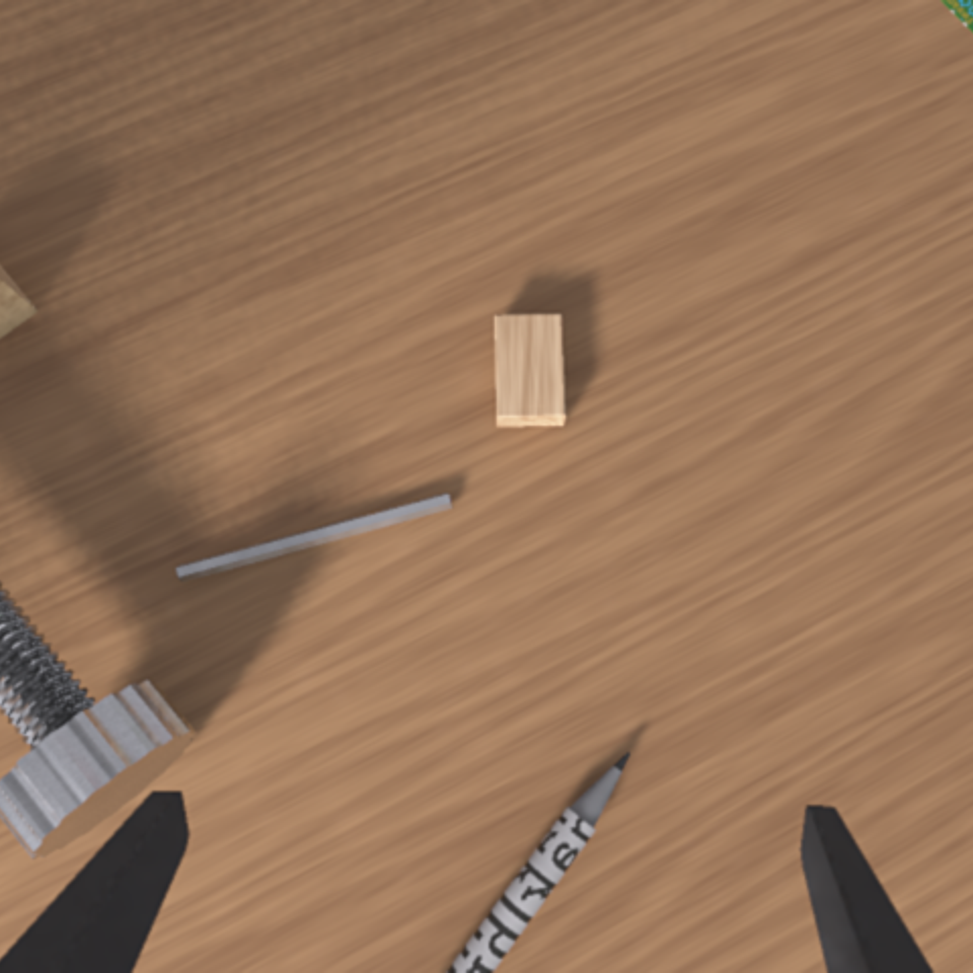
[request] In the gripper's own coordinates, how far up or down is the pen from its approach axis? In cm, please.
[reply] 12.2 cm down
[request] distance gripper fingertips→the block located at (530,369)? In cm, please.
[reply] 19.9 cm
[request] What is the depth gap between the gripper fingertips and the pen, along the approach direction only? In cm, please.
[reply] 11.4 cm
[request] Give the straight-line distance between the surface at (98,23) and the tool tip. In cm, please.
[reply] 32.5 cm
